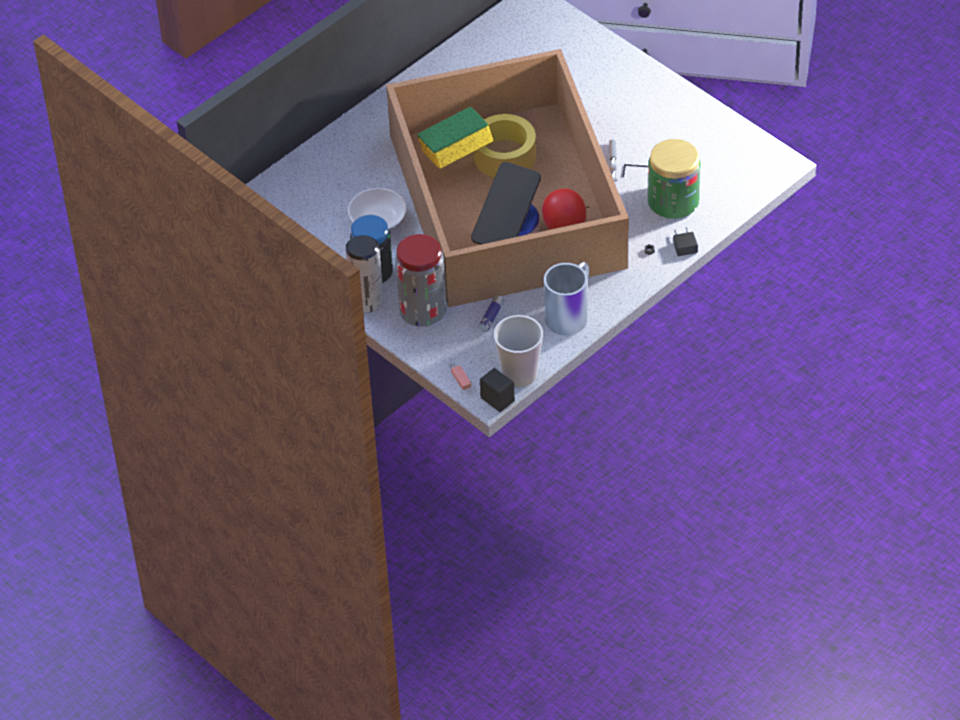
- Depth estimate for the cup at (519, 348), please.
- In camera coordinates, the cup at (519, 348) has a depth of 4.85 m.
- How far is the point at (834, 702) from where the picture was taken?
- The camera depth at the point at (834, 702) is 5.48 m.
- Please determine how far apart the battery at (491, 313) and the cup at (519, 348) are.
- Measured point to point, the battery at (491, 313) and the cup at (519, 348) are 0.10 m apart.
- Is the mug at (566, 298) less than 3 m from the camera? (Y/N)
- N
